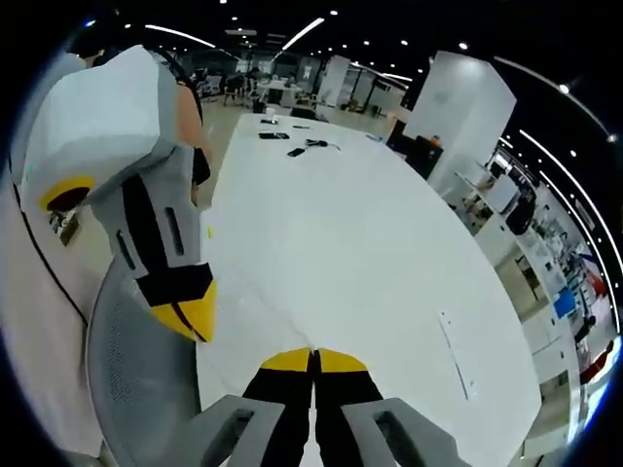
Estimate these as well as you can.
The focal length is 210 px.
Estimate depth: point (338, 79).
Approx. 424 cm.
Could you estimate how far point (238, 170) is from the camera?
Approx. 67 cm.
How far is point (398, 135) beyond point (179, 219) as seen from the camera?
Approx. 254 cm.
